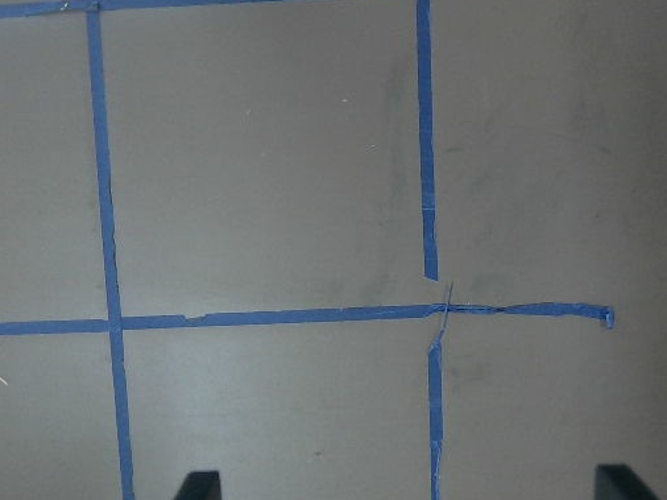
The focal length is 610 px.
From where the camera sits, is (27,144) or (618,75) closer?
(618,75)

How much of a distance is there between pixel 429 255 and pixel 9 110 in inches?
13.02

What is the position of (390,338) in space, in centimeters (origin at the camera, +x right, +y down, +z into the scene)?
(4.4, 6.7, 46.2)

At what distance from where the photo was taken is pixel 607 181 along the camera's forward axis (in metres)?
0.442

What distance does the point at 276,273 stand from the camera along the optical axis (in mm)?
463

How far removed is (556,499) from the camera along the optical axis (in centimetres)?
46.2

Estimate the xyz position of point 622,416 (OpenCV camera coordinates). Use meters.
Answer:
(0.220, 0.126, 0.454)

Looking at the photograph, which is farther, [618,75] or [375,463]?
[375,463]

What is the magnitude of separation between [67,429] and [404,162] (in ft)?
1.090

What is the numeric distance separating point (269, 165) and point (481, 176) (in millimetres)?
157

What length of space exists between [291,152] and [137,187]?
0.119 metres

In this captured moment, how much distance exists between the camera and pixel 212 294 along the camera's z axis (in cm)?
46.8

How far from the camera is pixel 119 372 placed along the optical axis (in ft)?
1.566

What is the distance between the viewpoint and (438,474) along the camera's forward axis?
0.467 m

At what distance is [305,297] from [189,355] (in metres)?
0.100

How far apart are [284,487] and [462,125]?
30.8 centimetres

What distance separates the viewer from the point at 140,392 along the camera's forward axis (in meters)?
0.478

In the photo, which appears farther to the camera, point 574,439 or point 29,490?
point 29,490

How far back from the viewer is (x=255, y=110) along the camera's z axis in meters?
0.455

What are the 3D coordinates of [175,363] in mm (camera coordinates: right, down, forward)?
(-121, 87, 474)

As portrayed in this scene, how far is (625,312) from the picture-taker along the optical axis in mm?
448
